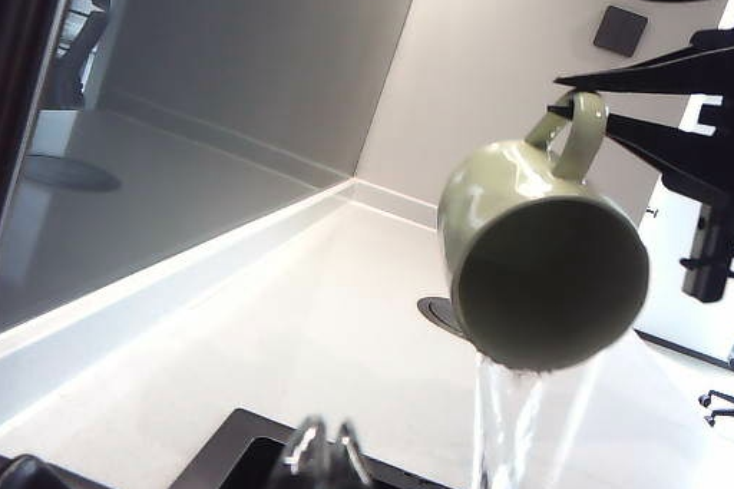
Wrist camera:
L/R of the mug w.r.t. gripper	right
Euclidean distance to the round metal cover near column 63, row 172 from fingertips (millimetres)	379
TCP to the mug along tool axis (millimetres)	230
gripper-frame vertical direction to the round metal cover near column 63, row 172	down
